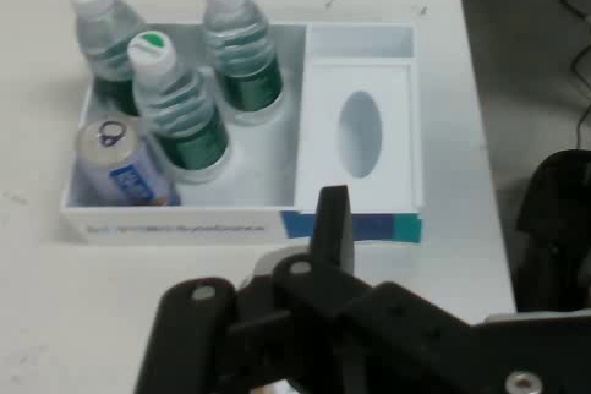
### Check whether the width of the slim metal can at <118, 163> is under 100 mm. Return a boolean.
true

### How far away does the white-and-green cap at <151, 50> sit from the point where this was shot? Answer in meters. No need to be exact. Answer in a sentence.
From where the picture was taken, the white-and-green cap at <151, 50> is about 0.55 m away.

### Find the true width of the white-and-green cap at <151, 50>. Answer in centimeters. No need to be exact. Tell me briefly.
The white-and-green cap at <151, 50> measures 3 cm across.

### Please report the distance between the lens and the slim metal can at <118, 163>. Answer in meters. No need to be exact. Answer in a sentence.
In camera coordinates, the slim metal can at <118, 163> has a depth of 0.57 m.

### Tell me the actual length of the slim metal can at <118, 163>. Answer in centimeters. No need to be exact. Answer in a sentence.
The object referred to as the slim metal can at <118, 163> is roughly 8 cm long.

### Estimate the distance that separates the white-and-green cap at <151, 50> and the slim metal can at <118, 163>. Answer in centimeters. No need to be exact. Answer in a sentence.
A straight line from the white-and-green cap at <151, 50> to the slim metal can at <118, 163> would be 9 cm long.

